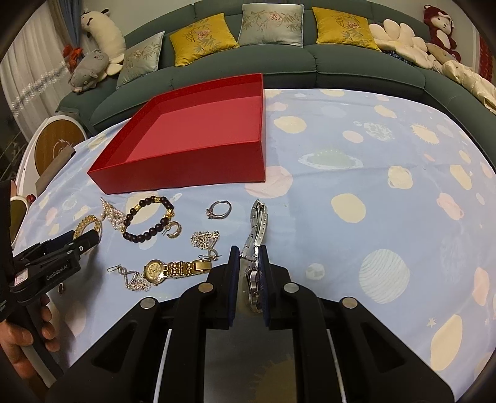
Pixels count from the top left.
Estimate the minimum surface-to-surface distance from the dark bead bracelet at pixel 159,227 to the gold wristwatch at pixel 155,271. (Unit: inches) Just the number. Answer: 1
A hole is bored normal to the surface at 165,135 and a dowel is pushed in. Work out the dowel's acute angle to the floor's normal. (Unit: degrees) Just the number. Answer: 1
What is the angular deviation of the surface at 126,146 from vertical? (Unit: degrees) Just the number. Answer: 1
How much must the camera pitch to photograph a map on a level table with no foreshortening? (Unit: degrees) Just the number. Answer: 39
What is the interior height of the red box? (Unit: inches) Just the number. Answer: 2
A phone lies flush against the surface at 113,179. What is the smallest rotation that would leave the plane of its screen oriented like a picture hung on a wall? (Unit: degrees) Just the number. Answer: 1
